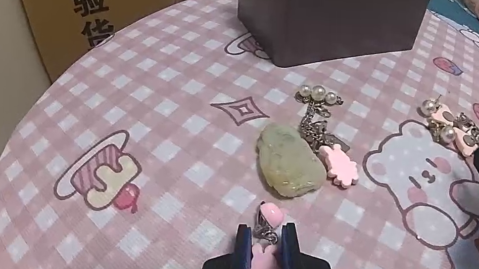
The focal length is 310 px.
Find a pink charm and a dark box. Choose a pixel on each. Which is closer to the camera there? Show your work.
Pink charm: pixel (342, 170), depth ≈ 15.3 cm
Dark box: pixel (310, 2), depth ≈ 17.7 cm
Depths: 15.3 < 17.7
Answer: pink charm
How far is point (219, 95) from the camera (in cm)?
18.9
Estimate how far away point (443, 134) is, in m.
0.182
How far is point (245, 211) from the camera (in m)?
0.141
